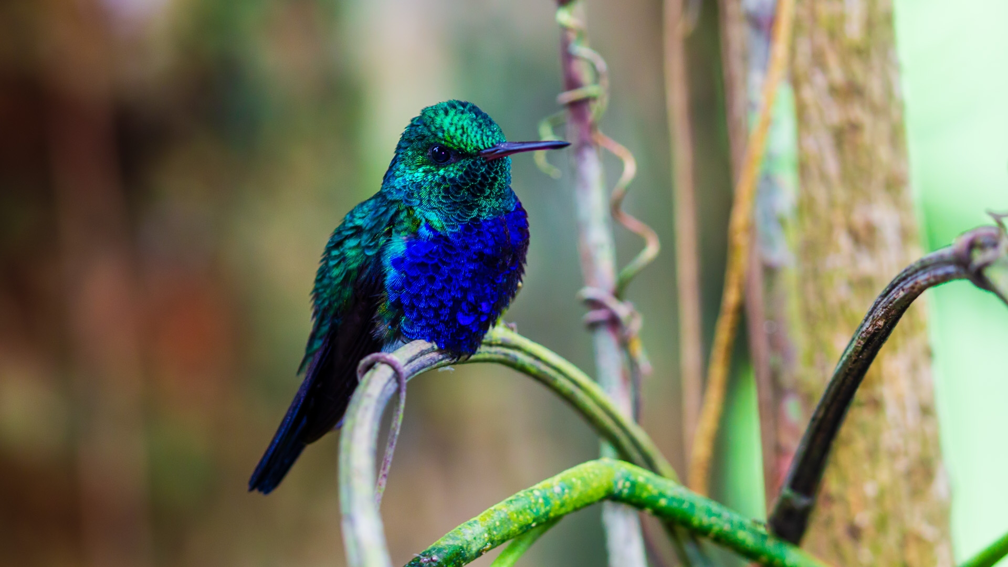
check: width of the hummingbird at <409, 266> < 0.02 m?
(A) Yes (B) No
B
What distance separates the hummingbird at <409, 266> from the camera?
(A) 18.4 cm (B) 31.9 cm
A
